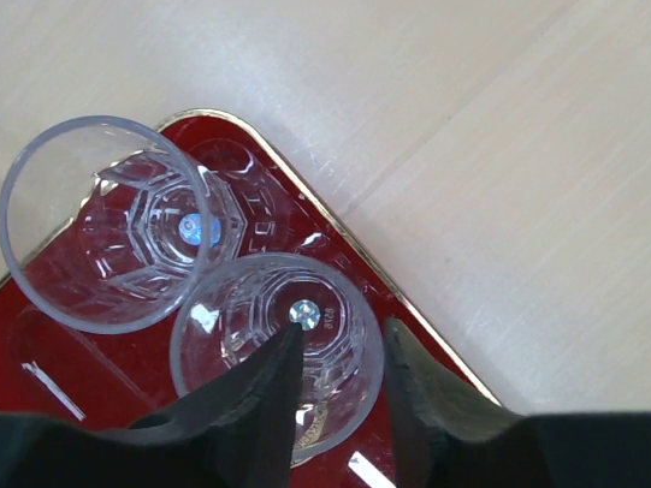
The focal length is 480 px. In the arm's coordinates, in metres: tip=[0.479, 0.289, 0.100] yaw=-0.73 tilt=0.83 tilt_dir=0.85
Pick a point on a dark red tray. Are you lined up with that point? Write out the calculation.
Dark red tray: at (99, 381)
Where the gripper would land if lowered straight down: (349, 310)
Gap right in the image: about -0.116 m
Gap up in the image: about -0.033 m
Image right, in the arm's axes = (cos(yaw), sin(yaw)) = (cos(-0.73), sin(-0.73)) = (0.745, -0.667)
Image up, in the arm's axes = (-sin(yaw), cos(yaw)) = (0.667, 0.745)
Move = gap right * image right + gap up * image up = -0.116 * (0.745, -0.667) + (-0.033) * (0.667, 0.745) = (-0.108, 0.053) m
Target = tip + move = (0.479, 0.289) + (-0.108, 0.053) = (0.371, 0.342) m
Distance to move = sqrt((-0.108)^2 + 0.053^2) = 0.120 m
Lined up (within 0.02 m)? 0.120 >= 0.02, so no
